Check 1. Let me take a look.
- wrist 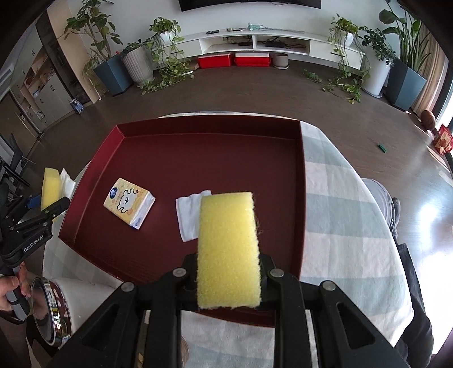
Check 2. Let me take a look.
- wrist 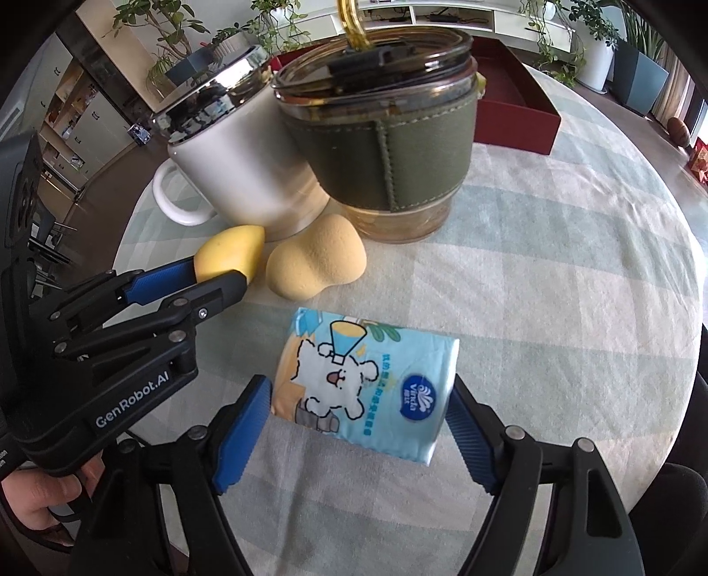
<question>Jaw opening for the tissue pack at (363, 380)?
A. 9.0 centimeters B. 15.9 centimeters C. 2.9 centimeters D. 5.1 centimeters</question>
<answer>D. 5.1 centimeters</answer>
